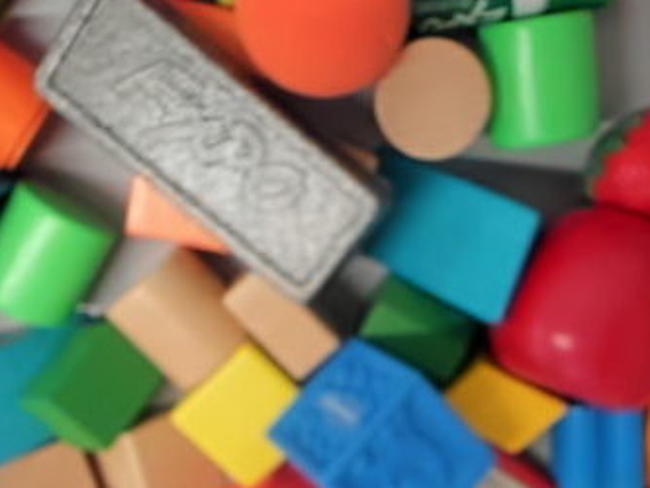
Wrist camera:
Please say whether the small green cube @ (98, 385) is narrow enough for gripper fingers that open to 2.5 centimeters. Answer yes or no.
No.

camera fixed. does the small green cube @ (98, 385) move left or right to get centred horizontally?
Right.

